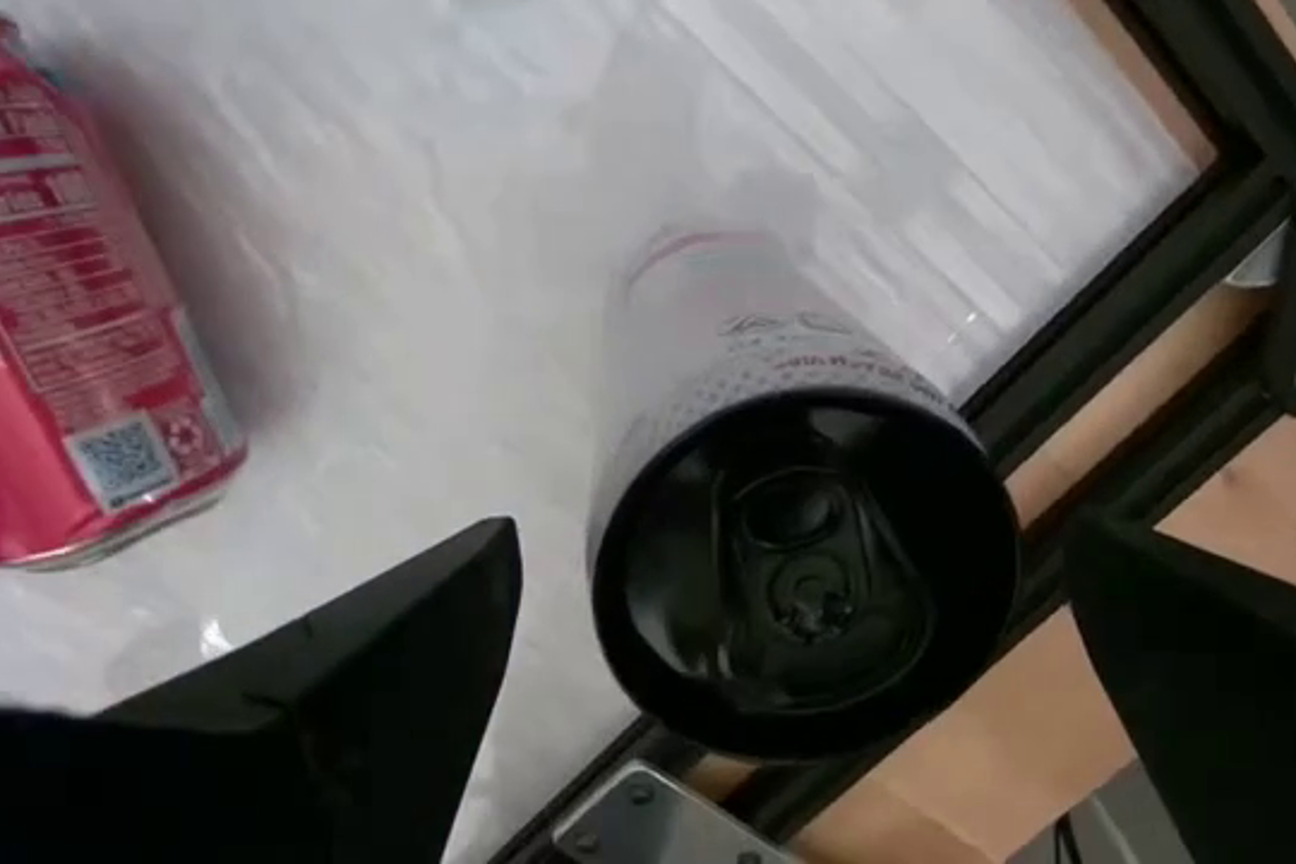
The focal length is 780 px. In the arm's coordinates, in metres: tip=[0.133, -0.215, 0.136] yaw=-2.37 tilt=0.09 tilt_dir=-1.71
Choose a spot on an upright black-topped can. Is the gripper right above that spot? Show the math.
Upright black-topped can: at (805, 565)
Spot straight below the gripper: (792, 564)
Gap right in the picture ≈ -0.001 m
Gap up in the picture ≈ 0.005 m
Picture right, in the arm's axes = (cos(yaw), sin(yaw)) = (cos(-2.37), sin(-2.37)) = (-0.717, -0.697)
Picture up, in the arm's axes = (-sin(yaw), cos(yaw)) = (0.697, -0.717)
Move = gap right · picture right + gap up · picture up = -0.001 · (-0.717, -0.697) + 0.005 · (0.697, -0.717) = (0.004, -0.003) m
New position = tip + move = (0.133, -0.215) + (0.004, -0.003) = (0.137, -0.218) m
Distance to move = √(0.004² + (-0.003)²) = 0.005 m
Lined up (within 0.02 m)? 0.005 < 0.02, so yes
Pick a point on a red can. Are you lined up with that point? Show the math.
Red can: at (58, 313)
Spot straight below the gripper: (792, 564)
Gap right in the picture ≈ -0.154 m
Gap up in the picture ≈ 0.023 m
Picture right, in the arm's axes = (cos(yaw), sin(yaw)) = (cos(-2.37), sin(-2.37)) = (-0.717, -0.697)
Picture up, in the arm's axes = (-sin(yaw), cos(yaw)) = (0.697, -0.717)
Move = gap right · picture right + gap up · picture up = -0.154 · (-0.717, -0.697) + 0.023 · (0.697, -0.717) = (0.126, 0.091) m
New position = tip + move = (0.133, -0.215) + (0.126, 0.091) = (0.259, -0.124) m
Distance to move = √(0.126² + 0.091²) = 0.155 m
Lined up (within 0.02 m)? 0.155 ≥ 0.02, so no
